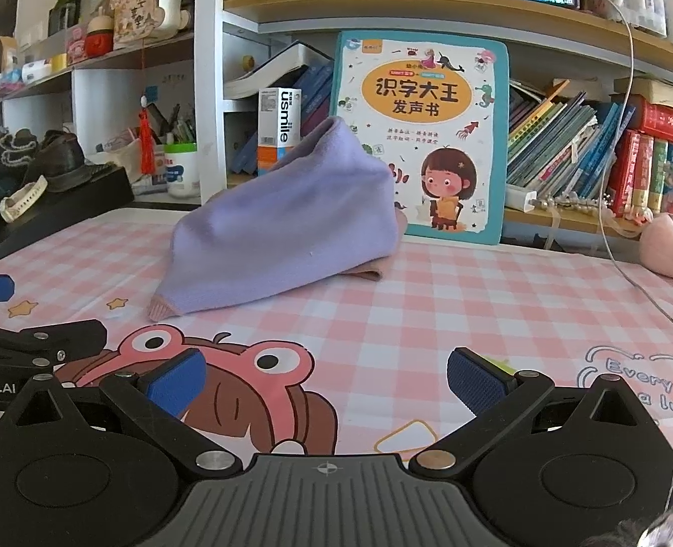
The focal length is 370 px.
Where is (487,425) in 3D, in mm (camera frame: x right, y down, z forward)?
(30, 30, 65)

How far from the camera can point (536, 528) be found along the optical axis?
0.038 meters

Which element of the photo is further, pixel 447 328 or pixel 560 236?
pixel 560 236

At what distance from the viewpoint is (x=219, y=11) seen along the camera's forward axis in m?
0.433

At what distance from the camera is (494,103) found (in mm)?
430

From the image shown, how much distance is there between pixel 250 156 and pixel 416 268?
1.207ft

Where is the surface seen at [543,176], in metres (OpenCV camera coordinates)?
(0.311, -0.143, 0.489)

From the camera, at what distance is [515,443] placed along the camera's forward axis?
2.28 inches

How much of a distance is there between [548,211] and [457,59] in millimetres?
243

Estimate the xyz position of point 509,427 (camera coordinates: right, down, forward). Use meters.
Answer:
(0.034, 0.030, 0.064)

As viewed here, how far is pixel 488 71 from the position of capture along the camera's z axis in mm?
424

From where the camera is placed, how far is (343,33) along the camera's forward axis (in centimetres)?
46.1

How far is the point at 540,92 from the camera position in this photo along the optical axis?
473 mm

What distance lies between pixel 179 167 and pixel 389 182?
16.38 inches

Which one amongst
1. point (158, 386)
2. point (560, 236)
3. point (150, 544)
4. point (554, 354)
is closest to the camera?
point (150, 544)

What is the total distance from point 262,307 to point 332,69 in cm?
40.4

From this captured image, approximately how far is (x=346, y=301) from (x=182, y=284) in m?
0.136

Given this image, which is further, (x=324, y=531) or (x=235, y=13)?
(x=235, y=13)

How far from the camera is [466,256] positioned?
16.24 inches

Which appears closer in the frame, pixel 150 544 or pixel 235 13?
pixel 150 544

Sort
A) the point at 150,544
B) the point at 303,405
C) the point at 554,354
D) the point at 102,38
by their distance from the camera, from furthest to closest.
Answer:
the point at 102,38 > the point at 554,354 > the point at 303,405 > the point at 150,544

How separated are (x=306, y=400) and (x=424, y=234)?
319mm

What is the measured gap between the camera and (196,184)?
625mm
